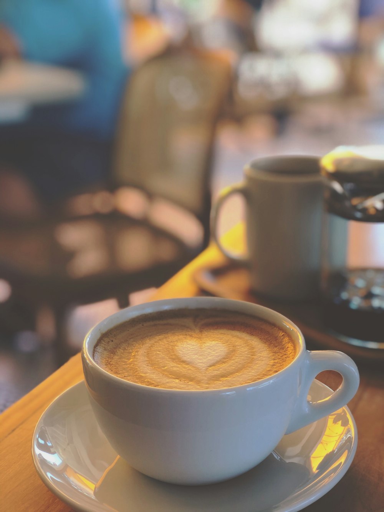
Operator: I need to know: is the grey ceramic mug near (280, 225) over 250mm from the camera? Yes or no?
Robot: Yes
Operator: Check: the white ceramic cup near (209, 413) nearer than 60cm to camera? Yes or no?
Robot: Yes
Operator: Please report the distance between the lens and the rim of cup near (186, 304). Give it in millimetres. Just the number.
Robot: 479
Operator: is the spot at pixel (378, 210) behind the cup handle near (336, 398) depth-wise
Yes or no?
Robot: Yes
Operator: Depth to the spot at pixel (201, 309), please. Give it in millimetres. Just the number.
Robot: 478
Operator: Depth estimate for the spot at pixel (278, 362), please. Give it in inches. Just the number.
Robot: 16.9
